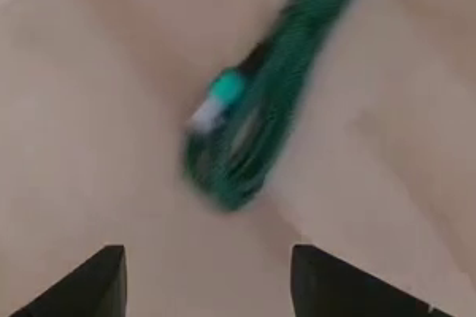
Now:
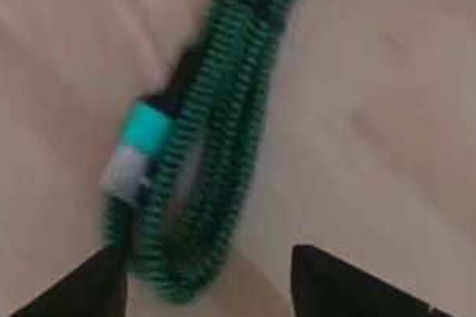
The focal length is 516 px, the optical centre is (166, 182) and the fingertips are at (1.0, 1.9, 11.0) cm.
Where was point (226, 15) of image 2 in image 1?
[291, 25]
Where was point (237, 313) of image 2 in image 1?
[264, 234]
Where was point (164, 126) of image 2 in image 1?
[240, 85]
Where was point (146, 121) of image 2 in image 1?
[228, 81]
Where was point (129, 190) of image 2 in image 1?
[207, 128]
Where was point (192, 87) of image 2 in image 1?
[261, 68]
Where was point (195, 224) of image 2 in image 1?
[242, 165]
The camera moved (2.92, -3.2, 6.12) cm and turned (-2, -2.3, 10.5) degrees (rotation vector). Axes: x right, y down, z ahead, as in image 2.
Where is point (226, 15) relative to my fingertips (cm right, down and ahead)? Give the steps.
In image 1: (291, 25)
Lens distortion: small
Corrected for the turn = (291, 25) rotated by (2, 2.3, -10.5) degrees = (282, -19)
Shift in x = 282 - 226 = 56 px
Pixels from centre = 282 - 166 = 116 px
Depth = (focal length * move right - pixels from centre * move ahead) / shift = (516 * 2.92 - 116 * 6.12) / 56 = (1506.72 - 709.92) / 56 = 796.8 / 56 = 14.2 cm
Right of the camera = (x - centre x) * depth / focal length = (226 - 166) * 14.2 / 516 = 1.7 cm
Down from the camera = (y - centre y) * depth / focal length = (15 - 182) * 14.2 / 516 = -4.6 cm
From the fingertips = (right, down, depth) - fingertips = (1.7, -4.6, 14.2) - (1.0, 1.9, 11.0) = (0.7, -6.5, 3.2) cm
Between the fingers? no
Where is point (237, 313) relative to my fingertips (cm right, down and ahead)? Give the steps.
In image 1: (264, 234)
Lens distortion: small
Corrected for the turn = (264, 234) rotated by (2, 2.3, -10.5) degrees = (292, 196)
Shift in y = 196 - 313 = -117 px
Pixels from centre = 196 - 182 = 14 px
Depth = (focal length * move down - pixels from centre * move ahead) / shift = (516 * (-3.2) - 14 * 6.12) / (-117) = (-1651.2 - 85.68) / (-117) = -1736.88 / (-117) = 14.8 cm
Right of the camera = (x - centre x) * depth / focal length = (237 - 166) * 14.8 / 516 = 2.0 cm
Down from the camera = (y - centre y) * depth / focal length = (313 - 182) * 14.8 / 516 = 3.8 cm
From the fingertips = (right, down, depth) - fingertips = (2.0, 3.8, 14.8) - (1.0, 1.9, 11.0) = (1.0, 1.9, 3.8) cm
Between the fingers? no
